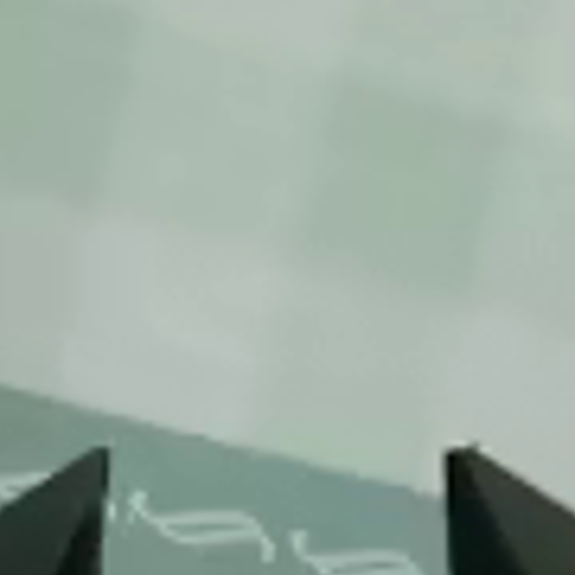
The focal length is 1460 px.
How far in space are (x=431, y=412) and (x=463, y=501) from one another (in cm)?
14.0

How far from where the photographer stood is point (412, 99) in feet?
1.001

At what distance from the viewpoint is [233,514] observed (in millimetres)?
324

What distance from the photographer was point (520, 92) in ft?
1.009

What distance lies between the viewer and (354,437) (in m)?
0.321

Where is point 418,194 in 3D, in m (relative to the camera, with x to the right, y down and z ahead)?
(0.028, -0.020, 0.310)

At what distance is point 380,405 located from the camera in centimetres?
32.0

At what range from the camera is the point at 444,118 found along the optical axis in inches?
12.07

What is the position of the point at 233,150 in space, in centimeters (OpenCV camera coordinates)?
(-1.1, -2.9, 30.3)

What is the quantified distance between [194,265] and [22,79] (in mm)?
53

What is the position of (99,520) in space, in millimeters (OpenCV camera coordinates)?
(-24, 29, 187)

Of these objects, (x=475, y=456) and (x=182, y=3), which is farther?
(x=182, y=3)

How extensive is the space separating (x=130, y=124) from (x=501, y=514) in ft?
0.508

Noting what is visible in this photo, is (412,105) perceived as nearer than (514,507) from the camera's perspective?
No

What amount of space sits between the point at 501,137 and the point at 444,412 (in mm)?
61

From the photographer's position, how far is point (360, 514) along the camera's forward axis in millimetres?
327

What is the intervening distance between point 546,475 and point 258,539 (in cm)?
6.5

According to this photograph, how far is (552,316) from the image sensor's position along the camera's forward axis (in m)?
0.319

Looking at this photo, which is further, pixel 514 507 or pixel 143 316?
pixel 143 316

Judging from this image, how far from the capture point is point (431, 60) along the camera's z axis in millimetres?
304
